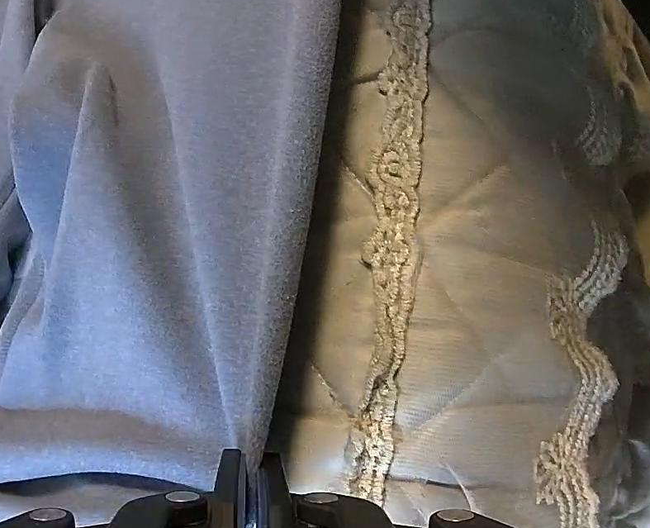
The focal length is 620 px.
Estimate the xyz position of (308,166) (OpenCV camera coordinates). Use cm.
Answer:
(-0.5, -2.9, 18.1)

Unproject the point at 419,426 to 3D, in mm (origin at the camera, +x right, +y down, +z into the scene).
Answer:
(27, 44, 165)

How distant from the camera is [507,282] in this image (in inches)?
6.98

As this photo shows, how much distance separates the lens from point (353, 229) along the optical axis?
185mm

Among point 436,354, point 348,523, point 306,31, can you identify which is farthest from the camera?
point 306,31

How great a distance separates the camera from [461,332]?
17.2 cm

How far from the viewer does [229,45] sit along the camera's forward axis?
220mm

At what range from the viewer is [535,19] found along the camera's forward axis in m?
0.200

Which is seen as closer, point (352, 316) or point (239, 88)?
point (352, 316)

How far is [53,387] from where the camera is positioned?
21.5 centimetres

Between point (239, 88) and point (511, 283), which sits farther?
point (239, 88)

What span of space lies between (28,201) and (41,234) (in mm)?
17

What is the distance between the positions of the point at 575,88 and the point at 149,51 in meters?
0.175

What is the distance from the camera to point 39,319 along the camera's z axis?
23.2 cm

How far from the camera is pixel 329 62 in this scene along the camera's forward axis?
0.636 feet

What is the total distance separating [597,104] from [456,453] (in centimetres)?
14.0

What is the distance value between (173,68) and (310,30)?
0.068 m

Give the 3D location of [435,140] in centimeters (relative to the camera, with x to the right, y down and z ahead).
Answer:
(3.5, -3.9, 18.8)

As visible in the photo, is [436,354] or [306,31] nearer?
[436,354]

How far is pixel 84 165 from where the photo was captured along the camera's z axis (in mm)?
227

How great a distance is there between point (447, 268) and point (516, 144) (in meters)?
0.049

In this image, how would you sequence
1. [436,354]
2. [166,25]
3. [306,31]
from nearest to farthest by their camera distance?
[436,354] → [306,31] → [166,25]

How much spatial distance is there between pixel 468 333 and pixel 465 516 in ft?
0.257
